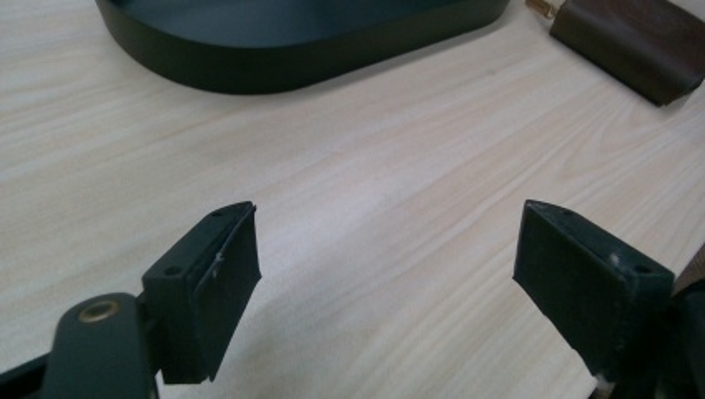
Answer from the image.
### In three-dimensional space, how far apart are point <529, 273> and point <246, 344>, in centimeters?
About 9.5 cm.

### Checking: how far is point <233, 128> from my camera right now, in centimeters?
Somewhere near 17.2 cm.

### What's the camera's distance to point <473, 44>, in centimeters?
Somewhere near 24.4 cm.

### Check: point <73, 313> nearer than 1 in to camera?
No.

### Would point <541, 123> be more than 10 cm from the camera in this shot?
Yes.

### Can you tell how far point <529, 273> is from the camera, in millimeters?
Close to 91 mm.

